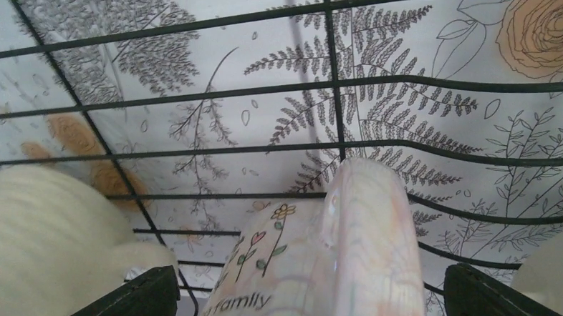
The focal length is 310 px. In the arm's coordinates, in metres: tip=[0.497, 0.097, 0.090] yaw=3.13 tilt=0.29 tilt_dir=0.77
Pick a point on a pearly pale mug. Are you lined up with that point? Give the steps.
Pearly pale mug: at (71, 249)
Going straight down, the gripper lands at: (340, 150)
Error right in the picture ~ -0.121 m
Error up in the picture ~ -0.031 m
Picture right, in the arm's axes = (cos(yaw), sin(yaw)) = (cos(3.13), sin(3.13)) = (-1.000, 0.012)
Picture up, in the arm's axes = (-sin(yaw), cos(yaw)) = (-0.012, -1.000)
Move = error right * picture right + error up * picture up = -0.121 * (-1.000, 0.012) + (-0.031) * (-0.012, -1.000) = (0.121, 0.030) m
Goal = tip + move = (0.497, 0.097) + (0.121, 0.030) = (0.618, 0.127) m
Distance to move = sqrt(0.121**2 + 0.030**2) = 0.125 m
Lined up (within 0.02 m)? 0.125 >= 0.02, so no
